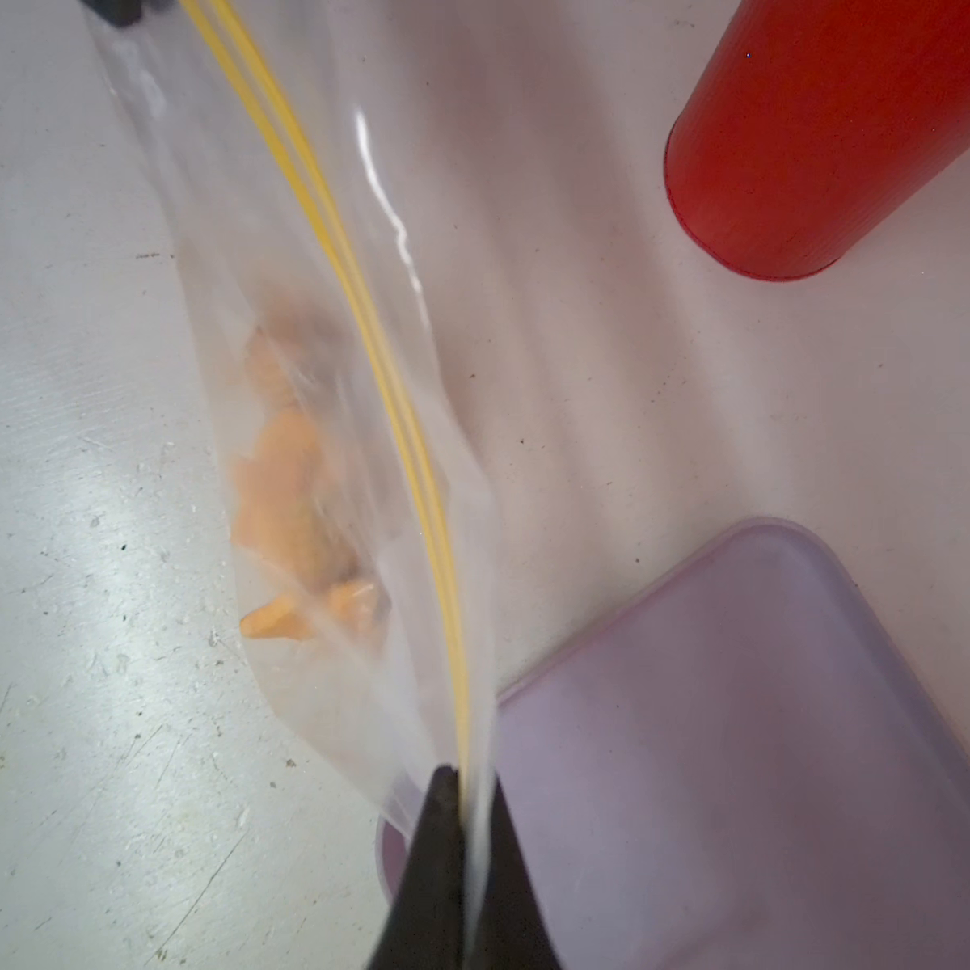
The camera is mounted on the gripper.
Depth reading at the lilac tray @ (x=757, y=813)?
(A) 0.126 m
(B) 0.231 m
B

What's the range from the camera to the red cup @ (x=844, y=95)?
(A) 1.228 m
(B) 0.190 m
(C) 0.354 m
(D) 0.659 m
B

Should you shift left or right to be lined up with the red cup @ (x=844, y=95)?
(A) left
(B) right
B

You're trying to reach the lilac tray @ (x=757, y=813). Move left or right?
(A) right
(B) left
A

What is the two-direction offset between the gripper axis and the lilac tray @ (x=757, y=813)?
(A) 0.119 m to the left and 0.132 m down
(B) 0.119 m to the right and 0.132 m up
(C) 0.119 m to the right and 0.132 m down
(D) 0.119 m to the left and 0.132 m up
C

